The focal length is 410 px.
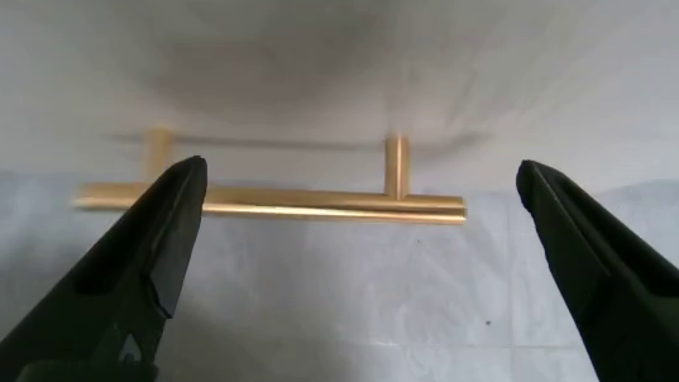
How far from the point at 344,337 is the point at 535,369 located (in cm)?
25.1

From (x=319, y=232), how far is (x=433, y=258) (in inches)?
6.15

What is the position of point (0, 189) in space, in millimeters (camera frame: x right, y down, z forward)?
(-470, -3, 564)

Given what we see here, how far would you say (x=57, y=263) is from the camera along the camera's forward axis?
1.839 ft

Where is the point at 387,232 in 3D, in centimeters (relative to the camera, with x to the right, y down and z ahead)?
(6.4, 5.5, 56.2)

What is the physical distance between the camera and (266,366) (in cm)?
53.2

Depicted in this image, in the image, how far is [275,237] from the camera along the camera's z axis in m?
0.56

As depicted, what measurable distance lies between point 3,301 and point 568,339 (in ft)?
2.47

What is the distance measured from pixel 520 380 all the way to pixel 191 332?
431 millimetres

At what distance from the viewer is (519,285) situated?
55.5cm

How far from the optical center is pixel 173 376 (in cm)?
53.6

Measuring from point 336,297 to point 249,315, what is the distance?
116 mm

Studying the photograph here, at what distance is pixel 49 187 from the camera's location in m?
0.57

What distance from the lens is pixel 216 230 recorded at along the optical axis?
561mm

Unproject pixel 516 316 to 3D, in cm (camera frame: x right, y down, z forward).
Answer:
(23.1, 16.5, 54.7)

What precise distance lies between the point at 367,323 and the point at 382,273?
66 mm

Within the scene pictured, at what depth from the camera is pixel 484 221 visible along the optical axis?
1.860 ft

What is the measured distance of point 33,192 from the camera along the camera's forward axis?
0.57m
